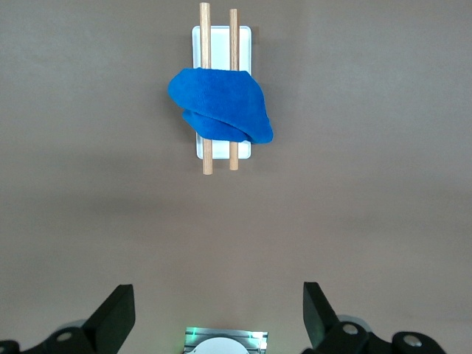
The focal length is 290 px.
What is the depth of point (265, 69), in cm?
52.7
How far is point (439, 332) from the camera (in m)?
0.68
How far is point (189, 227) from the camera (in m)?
0.60
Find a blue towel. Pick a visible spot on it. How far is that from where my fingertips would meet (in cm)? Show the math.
Where the fingertips would meet: pixel (220, 288), depth ~ 16.4 cm
Blue towel: pixel (222, 101), depth ~ 40.6 cm
Ahead = object depth - fingertip depth = 40.6 - 16.4 = 24.2 cm
Right of the fingertips ~ -1.2 cm
Down from the fingertips ~ -17.4 cm
Total distance = sqrt(ahead**2 + right**2 + down**2) = sqrt(24.2**2 + (-1.2)**2 + (-17.4)**2) = 29.8 cm
